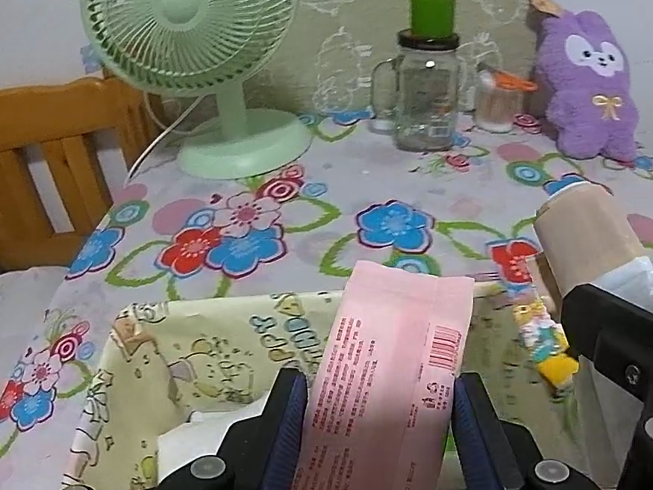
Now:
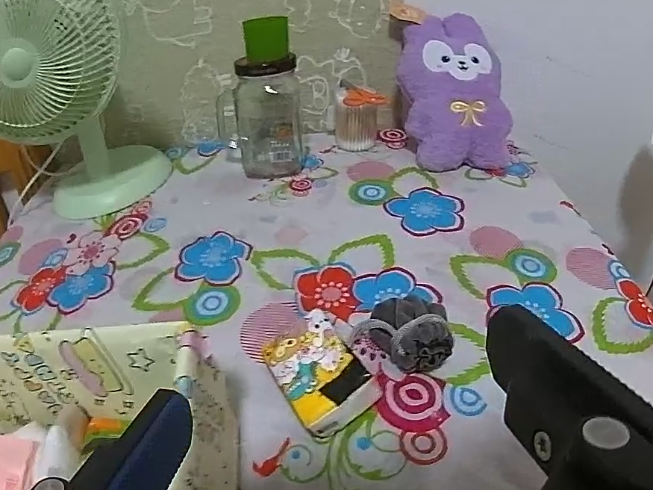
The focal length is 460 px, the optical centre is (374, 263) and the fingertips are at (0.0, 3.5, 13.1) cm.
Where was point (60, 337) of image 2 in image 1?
[344, 297]
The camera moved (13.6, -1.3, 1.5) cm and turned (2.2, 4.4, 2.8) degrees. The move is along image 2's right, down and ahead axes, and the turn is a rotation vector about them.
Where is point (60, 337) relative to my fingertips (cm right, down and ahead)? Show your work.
Match in image 1: (344, 297)
Lens distortion: too large to triangulate
Estimated depth ≈ 19.8 cm
Right of the camera ≈ -16.5 cm
Down from the camera ≈ 3.9 cm
Offset = (right, down, depth) - fingertips = (-16.5, 3.9, 19.8) - (0.0, 3.5, 13.1) = (-16.5, 0.4, 6.7) cm
Between the fingers? no
